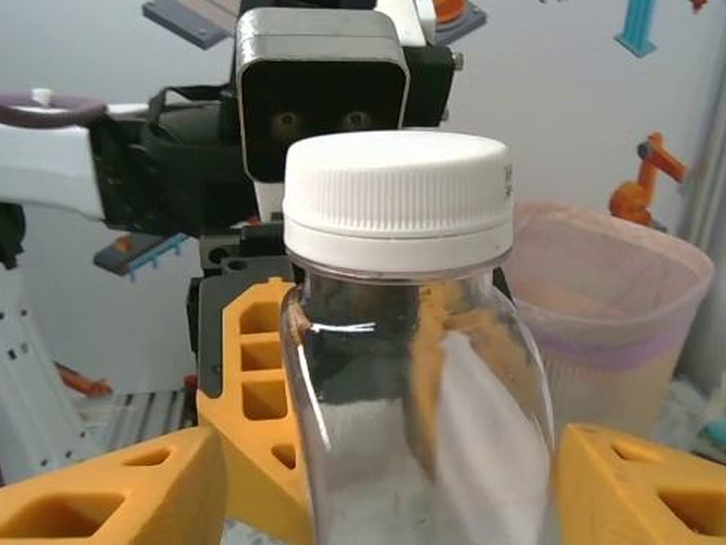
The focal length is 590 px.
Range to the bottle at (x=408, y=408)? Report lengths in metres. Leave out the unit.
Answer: 0.085
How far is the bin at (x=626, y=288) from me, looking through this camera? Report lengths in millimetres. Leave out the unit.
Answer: 651
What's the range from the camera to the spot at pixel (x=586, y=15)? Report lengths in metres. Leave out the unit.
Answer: 0.692
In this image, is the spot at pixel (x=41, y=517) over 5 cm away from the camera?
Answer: Yep
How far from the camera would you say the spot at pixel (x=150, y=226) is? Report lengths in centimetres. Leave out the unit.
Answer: 28.1
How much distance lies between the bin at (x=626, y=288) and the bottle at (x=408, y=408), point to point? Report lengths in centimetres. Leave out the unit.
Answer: 63.5
